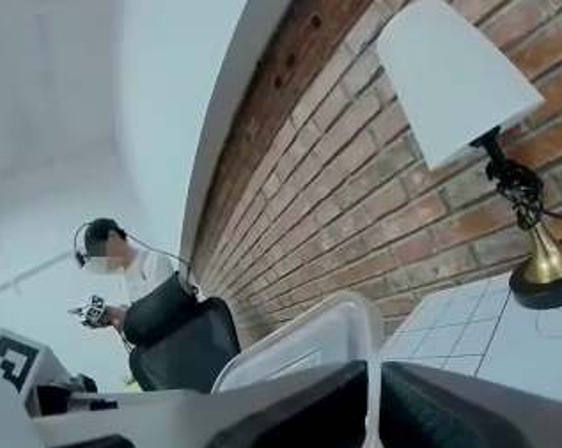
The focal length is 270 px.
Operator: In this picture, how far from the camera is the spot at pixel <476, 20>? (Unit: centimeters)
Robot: roughly 26.7 centimeters
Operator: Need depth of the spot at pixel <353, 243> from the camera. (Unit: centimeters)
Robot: roughly 65.4 centimeters
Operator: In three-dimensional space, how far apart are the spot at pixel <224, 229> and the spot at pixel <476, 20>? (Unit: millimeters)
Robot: roughly 1303 millimeters
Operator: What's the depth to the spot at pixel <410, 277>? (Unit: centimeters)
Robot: roughly 53.7 centimeters
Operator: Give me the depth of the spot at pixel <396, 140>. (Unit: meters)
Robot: roughly 0.458 meters
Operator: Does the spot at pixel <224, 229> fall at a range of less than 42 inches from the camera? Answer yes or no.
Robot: no
